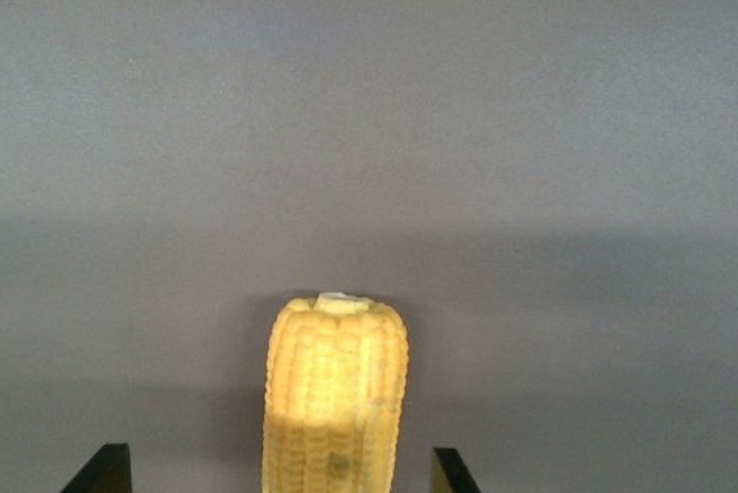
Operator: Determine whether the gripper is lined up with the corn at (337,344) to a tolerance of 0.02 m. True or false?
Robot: False
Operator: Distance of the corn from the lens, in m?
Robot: 0.171 m
